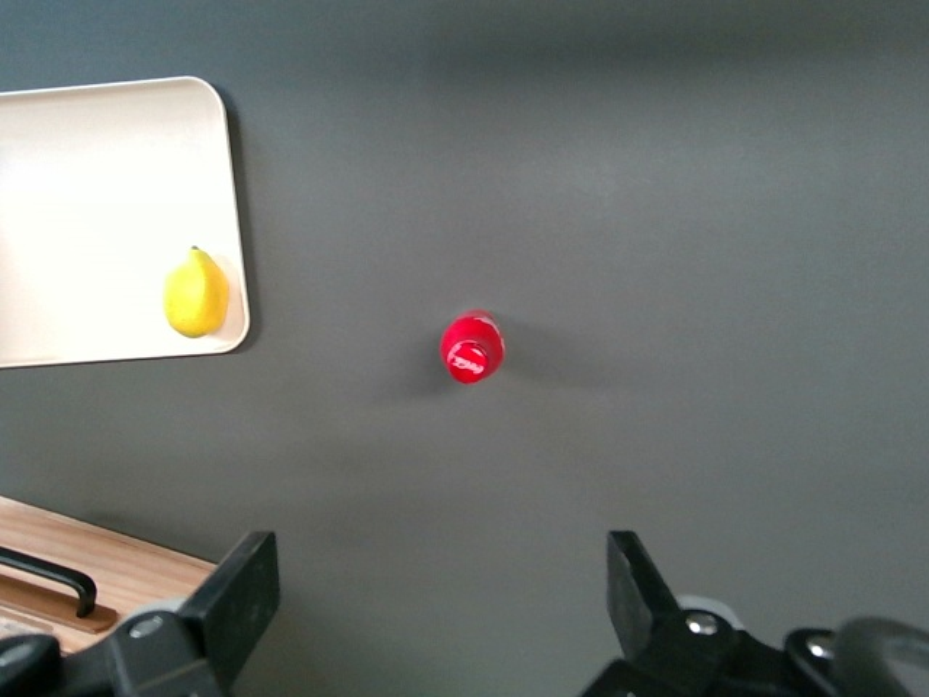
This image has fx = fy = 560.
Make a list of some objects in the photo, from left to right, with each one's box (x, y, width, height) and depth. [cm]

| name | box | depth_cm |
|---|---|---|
| white tray | [0, 77, 250, 290] | 54.5 |
| yellow pear | [163, 245, 66, 93] | 51.3 |
| red bottle | [440, 309, 65, 74] | 40.3 |

